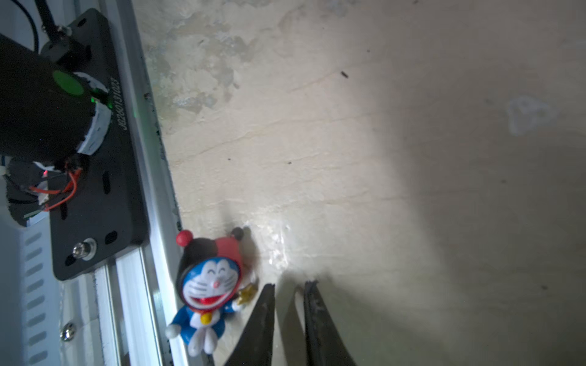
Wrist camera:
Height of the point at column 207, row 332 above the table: 16 mm
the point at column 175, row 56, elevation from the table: 0 mm
